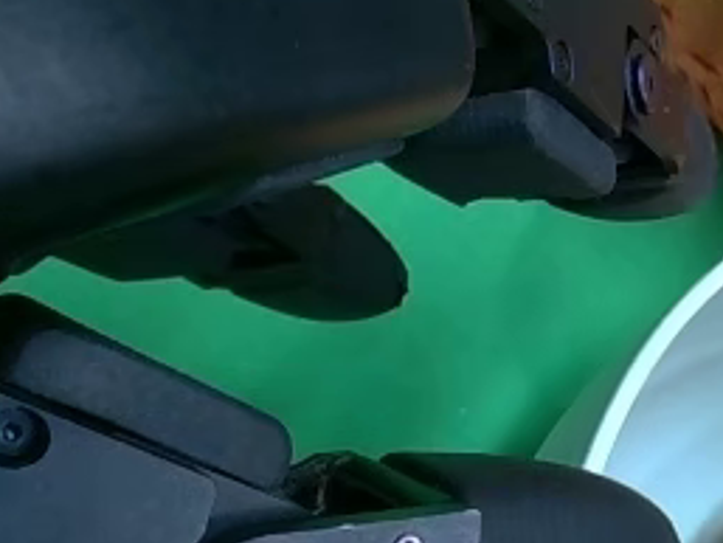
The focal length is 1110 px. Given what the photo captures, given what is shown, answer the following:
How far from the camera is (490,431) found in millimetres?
277

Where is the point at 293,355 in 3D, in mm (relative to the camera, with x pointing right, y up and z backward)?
(-15, -20, -265)

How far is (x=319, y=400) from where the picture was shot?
0.264 metres

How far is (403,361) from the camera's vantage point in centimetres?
27.4

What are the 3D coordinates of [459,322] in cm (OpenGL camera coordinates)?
(2.5, -1.3, -28.2)

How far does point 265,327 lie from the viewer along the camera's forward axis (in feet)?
0.869

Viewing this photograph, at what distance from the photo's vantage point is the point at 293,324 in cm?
26.8

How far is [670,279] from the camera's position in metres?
0.309

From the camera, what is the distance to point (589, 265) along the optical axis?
30.1 cm

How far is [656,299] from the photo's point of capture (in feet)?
1.001

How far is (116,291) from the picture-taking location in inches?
10.08
